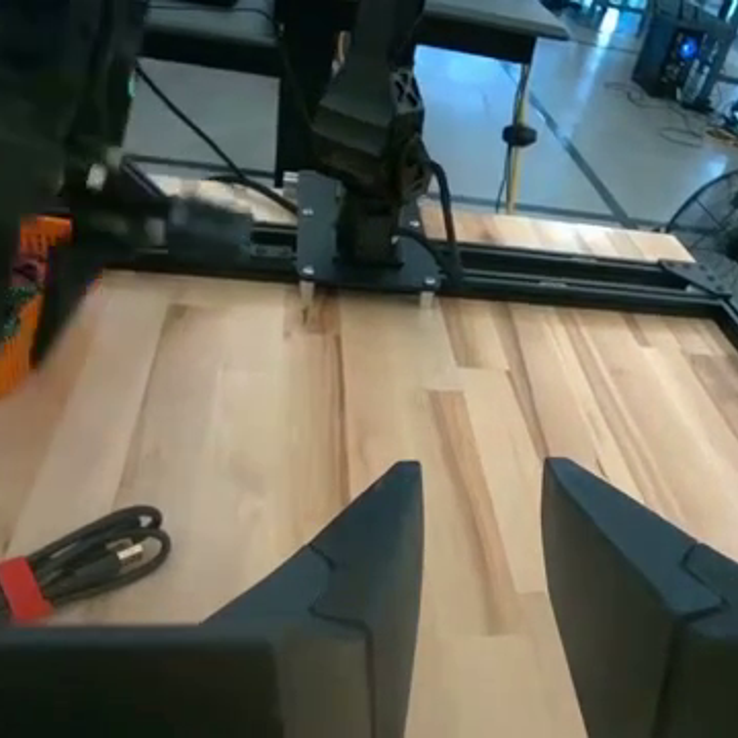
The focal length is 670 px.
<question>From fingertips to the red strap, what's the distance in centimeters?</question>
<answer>29.5</answer>
